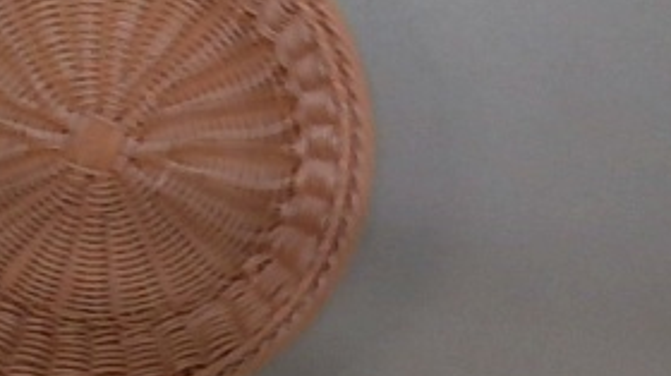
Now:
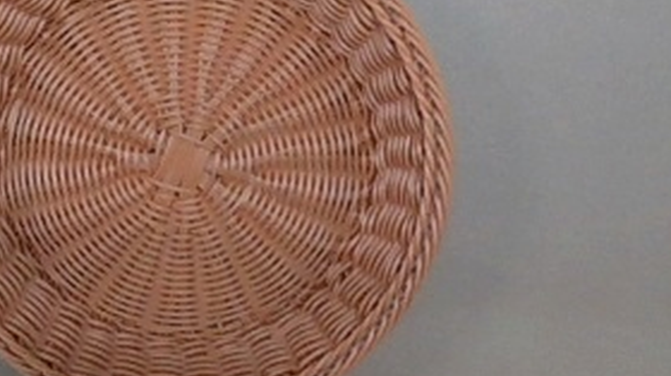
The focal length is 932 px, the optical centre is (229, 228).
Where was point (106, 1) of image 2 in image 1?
out of view
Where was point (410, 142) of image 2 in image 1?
[330, 132]
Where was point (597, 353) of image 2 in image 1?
[528, 358]
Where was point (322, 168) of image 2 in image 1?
[242, 155]
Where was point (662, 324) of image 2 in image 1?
[597, 332]
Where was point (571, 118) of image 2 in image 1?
[507, 113]
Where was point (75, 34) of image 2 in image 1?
out of view
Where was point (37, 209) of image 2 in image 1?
out of view
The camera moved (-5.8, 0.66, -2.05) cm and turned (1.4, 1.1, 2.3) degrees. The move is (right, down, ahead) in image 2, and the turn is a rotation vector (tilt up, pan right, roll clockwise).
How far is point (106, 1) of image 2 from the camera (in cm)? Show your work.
In image 1: out of view, so can't triangulate
Estimated depth ≈ 52.7 cm
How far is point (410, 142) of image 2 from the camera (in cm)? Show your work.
In image 1: (330, 132)
Lens distortion: small
Without the rotation = (330, 132) rotated by (-1.4, -1.1, -2.3) degrees = (308, 152)
Shift in x = 308 − 410 = -102 px
Pixels from centre = 308 − 229 = 79 px
Depth = (focal length × move right − pixels from centre × move ahead) ÷ shift = (932 × (-5.8) − 79 × (-2.05)) ÷ (-102) = (-5405.6 − (-161.95)) ÷ (-102) = -5243.65 ÷ (-102) = 51.4 cm
